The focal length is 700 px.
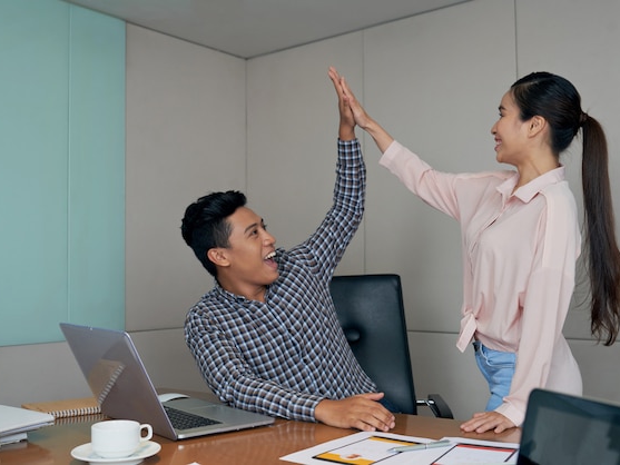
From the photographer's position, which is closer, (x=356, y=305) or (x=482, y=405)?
(x=356, y=305)

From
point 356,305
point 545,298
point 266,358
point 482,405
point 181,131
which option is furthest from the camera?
point 181,131

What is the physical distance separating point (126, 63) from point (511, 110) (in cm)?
225

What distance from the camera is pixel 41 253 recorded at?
3306 mm

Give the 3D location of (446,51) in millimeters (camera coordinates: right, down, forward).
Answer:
(701, -925, 3570)

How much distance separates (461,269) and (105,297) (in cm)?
181

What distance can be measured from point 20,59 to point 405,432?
252 cm

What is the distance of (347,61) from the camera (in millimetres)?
3985

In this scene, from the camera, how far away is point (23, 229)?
127 inches

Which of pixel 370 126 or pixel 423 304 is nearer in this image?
pixel 370 126

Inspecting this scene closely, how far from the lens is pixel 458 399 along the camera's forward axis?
11.4 ft

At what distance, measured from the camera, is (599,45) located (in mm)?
3046

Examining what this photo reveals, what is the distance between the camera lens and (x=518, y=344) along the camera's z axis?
7.11 ft

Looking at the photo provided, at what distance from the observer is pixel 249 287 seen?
2.58m

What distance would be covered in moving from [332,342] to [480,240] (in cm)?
66

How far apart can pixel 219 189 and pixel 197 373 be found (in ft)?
3.62

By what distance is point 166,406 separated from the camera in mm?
2078

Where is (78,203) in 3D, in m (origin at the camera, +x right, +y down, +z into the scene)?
(-1.14, -0.15, 3.47)

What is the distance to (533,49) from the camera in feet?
10.7

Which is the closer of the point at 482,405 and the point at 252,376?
the point at 252,376

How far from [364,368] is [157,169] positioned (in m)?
1.79

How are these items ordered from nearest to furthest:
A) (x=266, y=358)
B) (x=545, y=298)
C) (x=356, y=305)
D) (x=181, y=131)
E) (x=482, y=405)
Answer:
(x=545, y=298)
(x=266, y=358)
(x=356, y=305)
(x=482, y=405)
(x=181, y=131)

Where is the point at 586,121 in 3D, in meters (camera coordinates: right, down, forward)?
(0.90, -0.36, 2.27)
